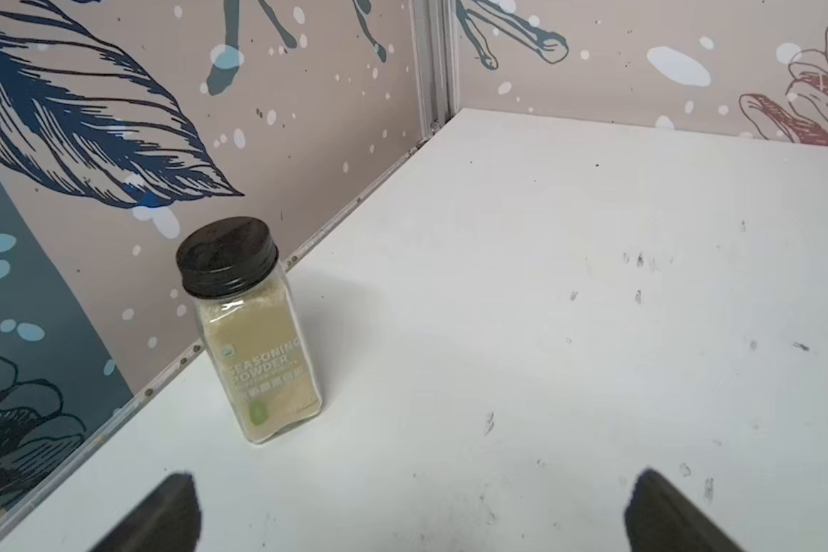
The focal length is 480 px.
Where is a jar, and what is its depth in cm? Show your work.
Pixel: (259, 348)
Opposite edges: (213, 221), (291, 427)
Span in pixels = sqrt((291 - 213)^2 + (427 - 221)^2) = 220 px
Physical span ≈ 10.9 cm
Depth = focal length * physical span / span in pixels = 480 * 10.9 / 220 = 23.8 cm
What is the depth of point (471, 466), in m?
0.233
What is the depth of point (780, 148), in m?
0.438
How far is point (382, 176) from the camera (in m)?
0.581
